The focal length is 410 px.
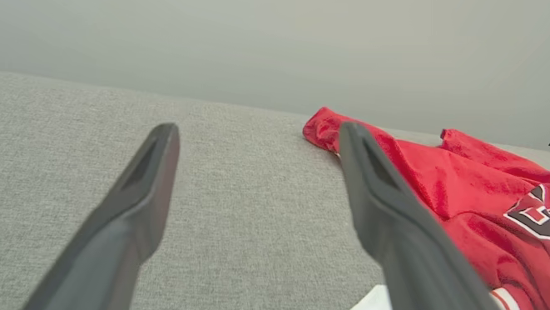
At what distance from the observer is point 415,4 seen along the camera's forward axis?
637mm

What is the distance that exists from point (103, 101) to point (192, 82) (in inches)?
11.46

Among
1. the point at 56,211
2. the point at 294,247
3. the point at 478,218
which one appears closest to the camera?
the point at 56,211

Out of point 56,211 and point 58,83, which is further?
point 58,83

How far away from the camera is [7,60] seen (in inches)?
23.19

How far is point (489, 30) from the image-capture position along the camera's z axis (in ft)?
2.254

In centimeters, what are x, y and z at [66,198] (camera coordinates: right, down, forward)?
(-13.7, 2.9, 26.2)

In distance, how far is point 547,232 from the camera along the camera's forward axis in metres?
0.311

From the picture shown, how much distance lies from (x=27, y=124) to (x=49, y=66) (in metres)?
0.353

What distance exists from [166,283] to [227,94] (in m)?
0.479

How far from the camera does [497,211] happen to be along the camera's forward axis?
0.385 meters

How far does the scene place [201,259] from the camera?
257 millimetres

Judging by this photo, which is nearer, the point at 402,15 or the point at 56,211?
the point at 56,211

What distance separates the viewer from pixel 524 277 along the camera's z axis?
0.983 ft

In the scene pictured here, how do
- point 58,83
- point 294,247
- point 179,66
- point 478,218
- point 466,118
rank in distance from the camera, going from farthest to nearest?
point 466,118, point 179,66, point 58,83, point 478,218, point 294,247

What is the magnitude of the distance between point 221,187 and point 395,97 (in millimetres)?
512

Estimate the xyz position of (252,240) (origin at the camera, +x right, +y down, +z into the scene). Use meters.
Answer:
(-0.016, 0.057, 0.281)

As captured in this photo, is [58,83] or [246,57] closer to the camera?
[58,83]

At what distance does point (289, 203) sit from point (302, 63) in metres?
0.395

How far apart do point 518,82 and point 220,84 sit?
54.3 centimetres

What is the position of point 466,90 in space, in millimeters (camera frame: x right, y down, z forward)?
(345, -118, 755)

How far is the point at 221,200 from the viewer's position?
0.999ft

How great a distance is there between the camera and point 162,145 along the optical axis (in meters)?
0.093
